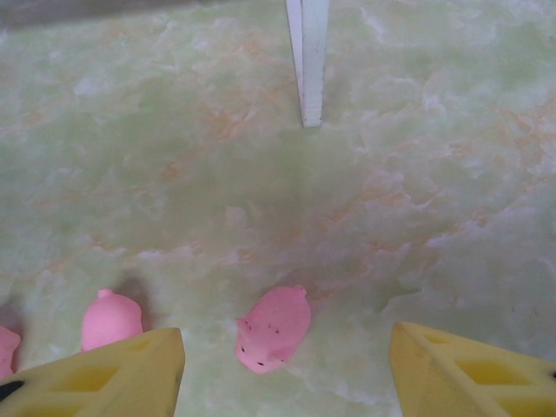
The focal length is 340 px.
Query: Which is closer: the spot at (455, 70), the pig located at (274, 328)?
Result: the pig located at (274, 328)
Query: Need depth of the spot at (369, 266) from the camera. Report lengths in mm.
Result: 201 millimetres
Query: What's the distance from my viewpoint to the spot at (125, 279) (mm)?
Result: 208 millimetres
